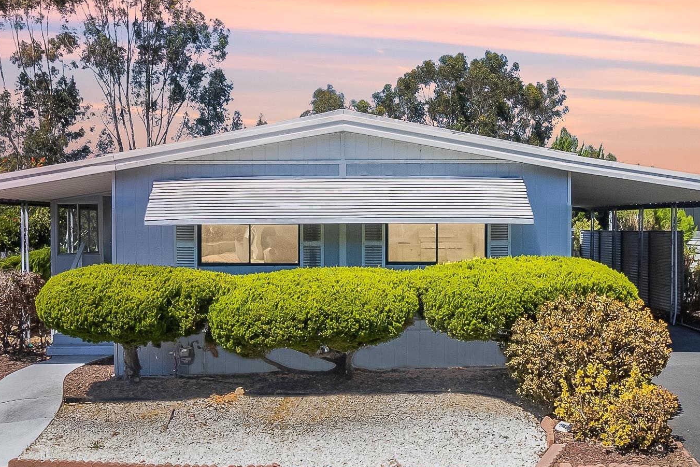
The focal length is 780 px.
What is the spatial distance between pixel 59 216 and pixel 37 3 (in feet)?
85.2

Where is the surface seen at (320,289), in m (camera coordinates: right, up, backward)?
(-0.37, -0.71, -9.81)

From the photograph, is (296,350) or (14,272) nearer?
(296,350)

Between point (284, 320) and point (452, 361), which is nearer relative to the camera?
point (284, 320)

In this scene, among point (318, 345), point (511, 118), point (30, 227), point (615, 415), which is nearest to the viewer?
point (615, 415)

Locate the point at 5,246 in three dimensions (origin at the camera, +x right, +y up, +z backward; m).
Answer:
(-9.29, -0.36, -20.70)

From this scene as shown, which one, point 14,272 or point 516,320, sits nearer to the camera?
point 516,320

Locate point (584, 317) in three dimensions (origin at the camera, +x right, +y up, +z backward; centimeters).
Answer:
(279, -101, -930)

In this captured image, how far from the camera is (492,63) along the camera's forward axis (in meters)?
41.5

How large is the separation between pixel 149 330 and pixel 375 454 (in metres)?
3.38

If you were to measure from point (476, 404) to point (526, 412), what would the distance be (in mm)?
629

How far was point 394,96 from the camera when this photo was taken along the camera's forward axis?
47748 millimetres

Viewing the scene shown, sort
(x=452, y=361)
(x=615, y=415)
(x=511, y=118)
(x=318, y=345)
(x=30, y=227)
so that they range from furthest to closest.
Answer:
(x=511, y=118), (x=30, y=227), (x=452, y=361), (x=318, y=345), (x=615, y=415)

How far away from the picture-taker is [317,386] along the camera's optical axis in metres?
10.7

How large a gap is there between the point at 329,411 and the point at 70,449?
10.1ft

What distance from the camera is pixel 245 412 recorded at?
9.70 meters

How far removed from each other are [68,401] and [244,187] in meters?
3.89

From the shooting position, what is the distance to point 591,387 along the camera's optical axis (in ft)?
28.6

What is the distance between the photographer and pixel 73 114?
37582 mm

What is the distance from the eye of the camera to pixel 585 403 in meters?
8.58

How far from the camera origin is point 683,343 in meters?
14.3

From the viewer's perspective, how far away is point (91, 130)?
38.4 meters

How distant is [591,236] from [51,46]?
2785 cm
